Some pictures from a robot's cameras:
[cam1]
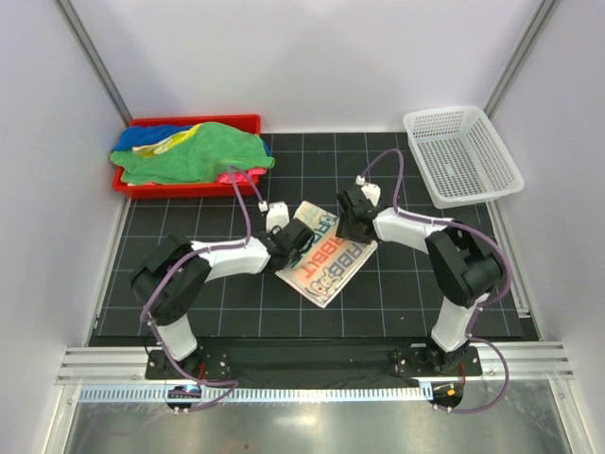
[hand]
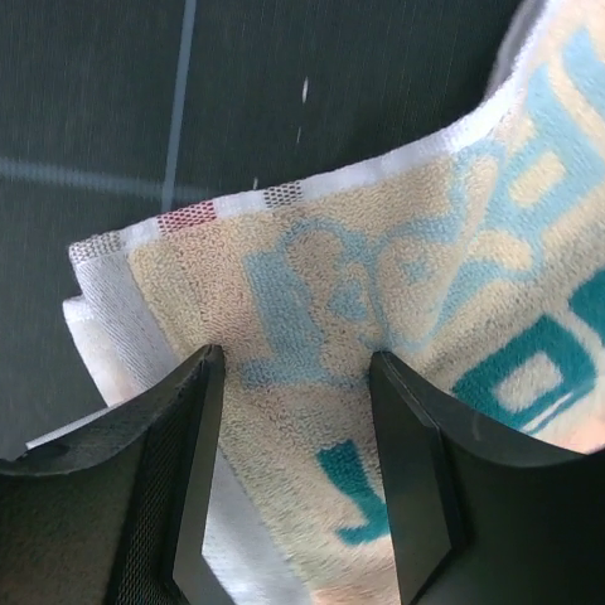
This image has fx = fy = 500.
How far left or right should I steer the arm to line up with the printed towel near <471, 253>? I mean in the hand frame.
5.1 cm to the right

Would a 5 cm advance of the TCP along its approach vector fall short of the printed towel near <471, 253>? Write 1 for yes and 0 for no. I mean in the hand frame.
0

